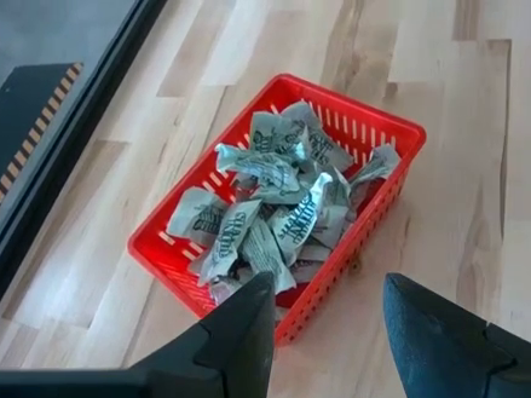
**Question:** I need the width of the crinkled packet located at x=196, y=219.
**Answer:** About 2.8cm, judging by the image.

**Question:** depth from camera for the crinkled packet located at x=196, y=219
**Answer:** Maybe 23.6cm.

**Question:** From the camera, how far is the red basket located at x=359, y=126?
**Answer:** I'd estimate 24.0cm.

